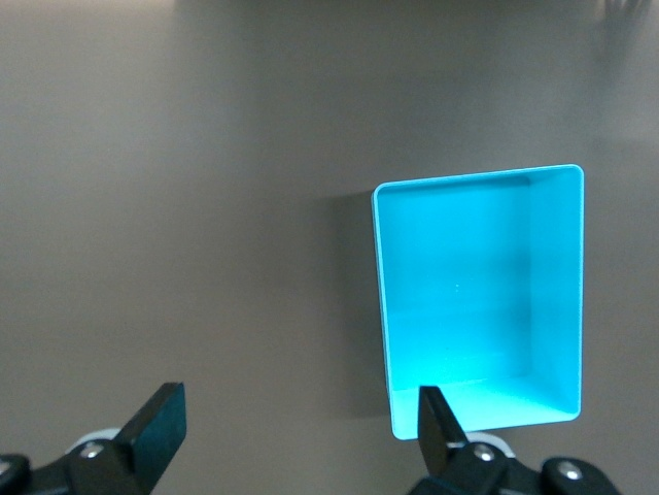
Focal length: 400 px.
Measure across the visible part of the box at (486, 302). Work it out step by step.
Real size: about 32.0 cm
Edge pixels: (476, 174), (497, 428)
Apparent size = sqrt((497 - 476)^2 + (428 - 174)^2) = 255 px
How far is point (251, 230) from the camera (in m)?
0.532
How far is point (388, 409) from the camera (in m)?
0.575
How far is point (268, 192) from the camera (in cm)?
52.4
